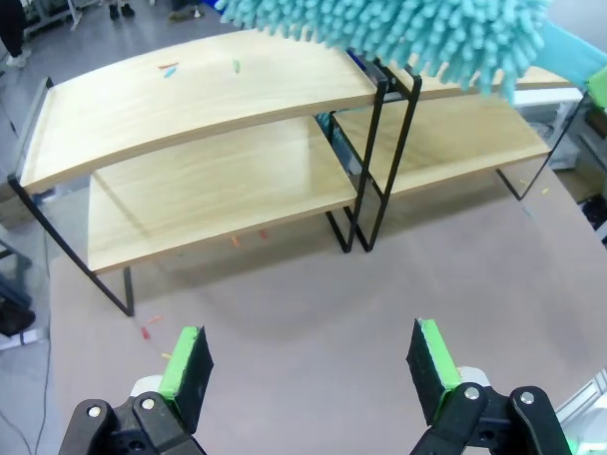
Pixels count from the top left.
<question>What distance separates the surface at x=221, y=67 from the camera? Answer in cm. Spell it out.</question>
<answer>Thirty-nine centimetres.</answer>
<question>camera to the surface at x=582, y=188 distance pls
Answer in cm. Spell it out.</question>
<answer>One hundred seventy-two centimetres.</answer>
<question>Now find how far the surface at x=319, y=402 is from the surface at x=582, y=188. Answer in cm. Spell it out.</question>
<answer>Two hundred twelve centimetres.</answer>
